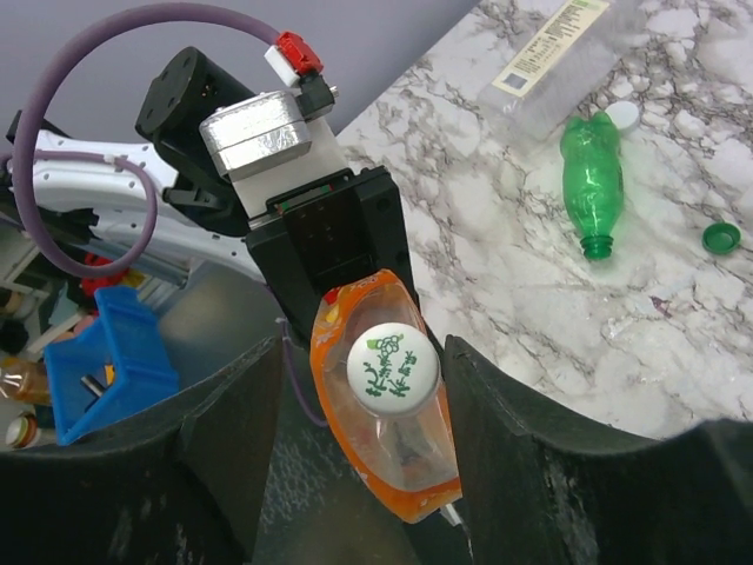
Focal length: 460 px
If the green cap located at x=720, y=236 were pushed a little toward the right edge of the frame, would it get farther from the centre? Yes
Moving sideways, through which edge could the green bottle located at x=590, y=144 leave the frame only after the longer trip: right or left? Left
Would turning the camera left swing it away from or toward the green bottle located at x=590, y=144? Away from
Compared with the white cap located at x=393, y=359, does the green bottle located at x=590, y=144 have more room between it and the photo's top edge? No
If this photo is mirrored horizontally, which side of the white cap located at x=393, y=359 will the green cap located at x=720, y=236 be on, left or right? Left
